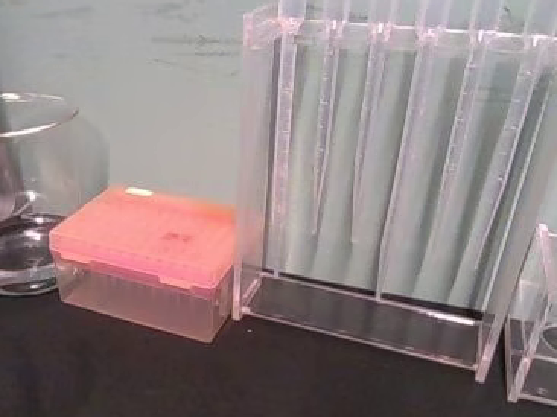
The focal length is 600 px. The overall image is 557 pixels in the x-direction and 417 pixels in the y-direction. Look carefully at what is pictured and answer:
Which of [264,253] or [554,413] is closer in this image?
[554,413]

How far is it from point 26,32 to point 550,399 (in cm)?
40.8

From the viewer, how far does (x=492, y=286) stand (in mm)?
402

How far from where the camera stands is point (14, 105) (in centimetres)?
41.0

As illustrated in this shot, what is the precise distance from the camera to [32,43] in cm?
42.1

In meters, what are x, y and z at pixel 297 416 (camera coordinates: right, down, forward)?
(0.010, 0.110, 0.314)

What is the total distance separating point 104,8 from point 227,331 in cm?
22.8

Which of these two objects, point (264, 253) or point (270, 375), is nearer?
point (270, 375)

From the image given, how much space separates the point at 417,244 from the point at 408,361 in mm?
82

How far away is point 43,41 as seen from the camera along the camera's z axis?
41.9 cm

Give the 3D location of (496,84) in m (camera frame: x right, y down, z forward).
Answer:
(0.119, -0.067, 0.352)

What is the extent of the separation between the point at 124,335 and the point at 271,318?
95 millimetres

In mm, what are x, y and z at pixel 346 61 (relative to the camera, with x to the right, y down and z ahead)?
(39, -86, 369)

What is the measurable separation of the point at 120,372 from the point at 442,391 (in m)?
0.181

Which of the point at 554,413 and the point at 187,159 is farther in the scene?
the point at 187,159

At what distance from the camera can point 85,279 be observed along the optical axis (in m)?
0.372

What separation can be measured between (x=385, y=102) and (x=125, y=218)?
0.179 metres

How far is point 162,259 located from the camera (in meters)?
0.354

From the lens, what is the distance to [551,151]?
304 millimetres

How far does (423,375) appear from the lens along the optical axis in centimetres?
35.1

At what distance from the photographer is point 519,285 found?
1.266ft
